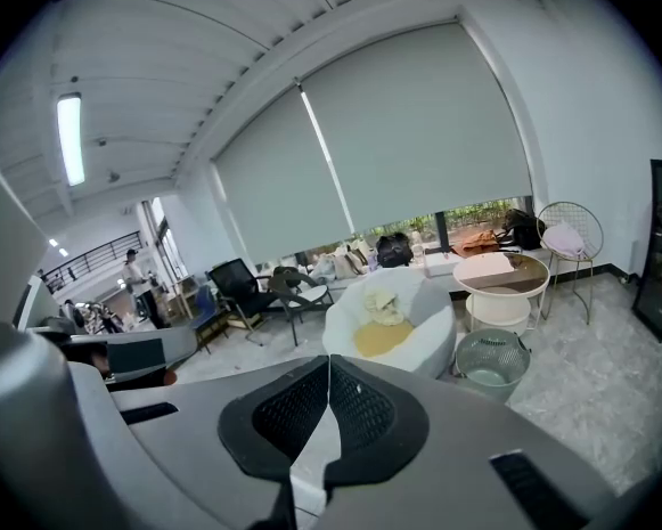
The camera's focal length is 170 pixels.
Of point (320, 137) and point (397, 302), the camera is closer to point (397, 302).
For point (244, 270) versus point (377, 220), the deeper object is point (244, 270).
The depth of point (204, 266) is 292 cm.
Point (418, 215) is at a depth of 139 cm.
Seen from the camera, point (267, 261) lies at a depth of 239 cm.
